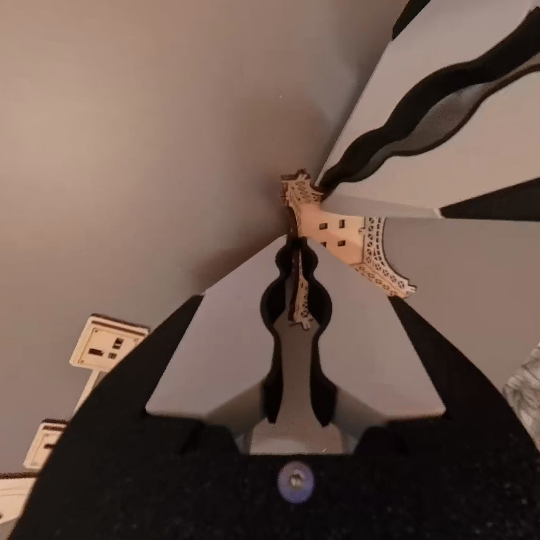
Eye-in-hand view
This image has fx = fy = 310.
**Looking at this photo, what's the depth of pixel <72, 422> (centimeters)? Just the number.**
6.6

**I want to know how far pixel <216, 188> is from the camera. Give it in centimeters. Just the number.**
14.1

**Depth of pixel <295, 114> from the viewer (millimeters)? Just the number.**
138

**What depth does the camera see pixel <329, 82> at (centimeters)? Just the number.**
13.7

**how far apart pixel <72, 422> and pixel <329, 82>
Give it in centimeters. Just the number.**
15.2

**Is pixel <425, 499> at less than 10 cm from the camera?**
yes

